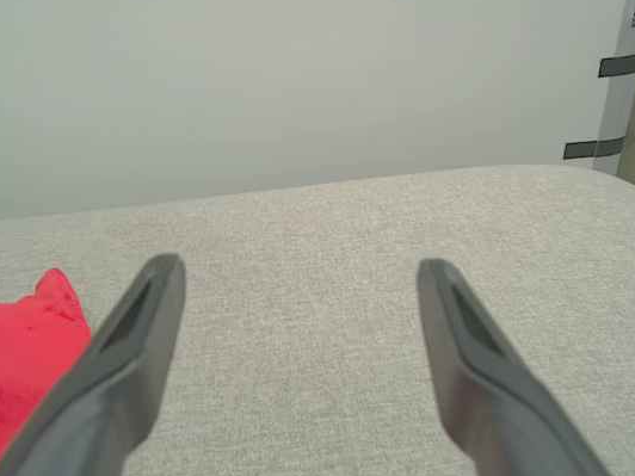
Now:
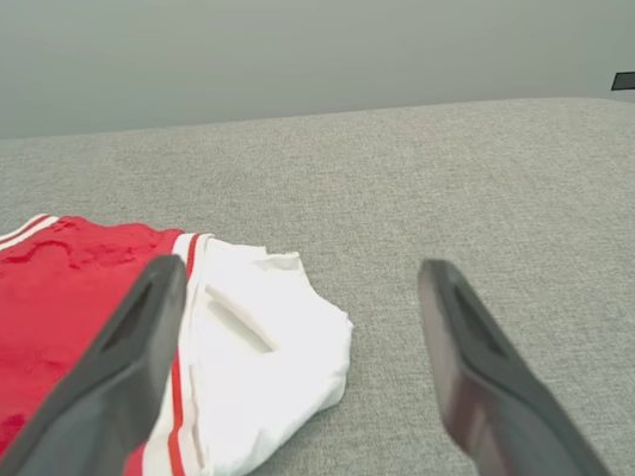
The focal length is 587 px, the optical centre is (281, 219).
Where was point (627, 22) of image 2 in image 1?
[569, 99]
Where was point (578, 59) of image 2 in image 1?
[528, 133]
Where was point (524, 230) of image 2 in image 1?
[480, 276]
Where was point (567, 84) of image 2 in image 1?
[522, 154]
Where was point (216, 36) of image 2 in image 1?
[197, 122]
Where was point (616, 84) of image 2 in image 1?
[567, 153]
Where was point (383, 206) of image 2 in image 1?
[353, 261]
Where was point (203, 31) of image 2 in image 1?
[185, 118]
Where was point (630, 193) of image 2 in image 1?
[575, 241]
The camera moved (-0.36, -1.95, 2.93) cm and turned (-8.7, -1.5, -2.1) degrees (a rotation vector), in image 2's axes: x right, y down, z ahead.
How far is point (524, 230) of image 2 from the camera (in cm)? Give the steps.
Match in image 1: (480, 276)
Lens distortion: small
Corrected for the turn = (480, 276) rotated by (8.7, 1.5, 2.1) degrees = (496, 194)
Parallax in y = 194 − 230 = -36 px
Pixels from centre = 194 − 219 = -25 px
Depth = (focal length × move down − pixels from centre × move ahead) ÷ parallax = (587 × (-1.95) − (-25) × 2.93) ÷ (-36) = (-1144.65 − (-73.25)) ÷ (-36) = -1071.4 ÷ (-36) = 29.8 cm
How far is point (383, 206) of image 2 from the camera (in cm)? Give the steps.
Match in image 1: (353, 261)
Lens distortion: small
Corrected for the turn = (353, 261) rotated by (8.7, 1.5, 2.1) degrees = (369, 175)
Parallax in y = 175 − 206 = -31 px
Pixels from centre = 175 − 219 = -44 px
Depth = (focal length × move down − pixels from centre × move ahead) ÷ parallax = (587 × (-1.95) − (-44) × 2.93) ÷ (-31) = (-1144.65 − (-128.92)) ÷ (-31) = -1015.73 ÷ (-31) = 32.8 cm
